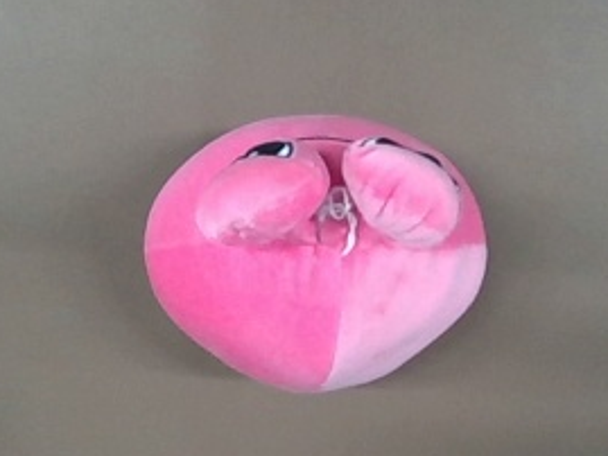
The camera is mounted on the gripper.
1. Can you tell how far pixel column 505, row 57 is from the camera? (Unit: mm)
537mm
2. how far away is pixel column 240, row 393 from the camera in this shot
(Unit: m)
0.562m
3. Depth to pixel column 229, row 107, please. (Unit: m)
0.539m
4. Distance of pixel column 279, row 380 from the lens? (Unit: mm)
444mm
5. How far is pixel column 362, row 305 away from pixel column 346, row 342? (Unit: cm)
2.0cm
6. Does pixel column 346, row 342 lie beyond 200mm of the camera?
yes
